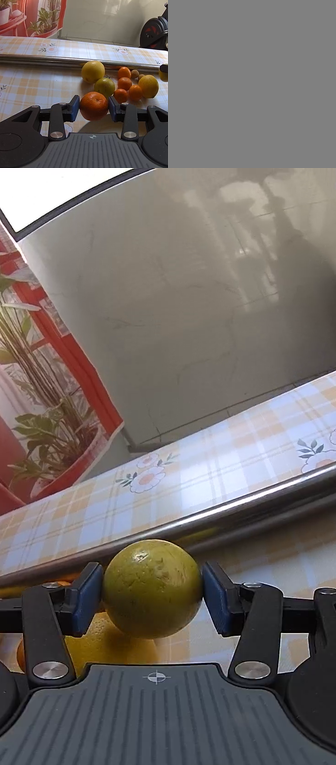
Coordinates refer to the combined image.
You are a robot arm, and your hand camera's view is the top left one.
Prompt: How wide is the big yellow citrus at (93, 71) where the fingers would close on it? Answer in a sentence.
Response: Edge to edge, the big yellow citrus at (93, 71) spans 5.7 cm.

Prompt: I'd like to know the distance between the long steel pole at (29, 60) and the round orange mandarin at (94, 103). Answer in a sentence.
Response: The direct distance between the long steel pole at (29, 60) and the round orange mandarin at (94, 103) works out to 25.2 cm.

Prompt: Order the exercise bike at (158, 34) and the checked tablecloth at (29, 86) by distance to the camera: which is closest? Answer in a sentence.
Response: Of the exercise bike at (158, 34) and the checked tablecloth at (29, 86), nearest the camera position is the checked tablecloth.

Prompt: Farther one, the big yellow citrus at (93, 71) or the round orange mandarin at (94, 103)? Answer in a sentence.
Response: Depth comparison of the big yellow citrus at (93, 71) and the round orange mandarin at (94, 103): the farther is the big yellow citrus.

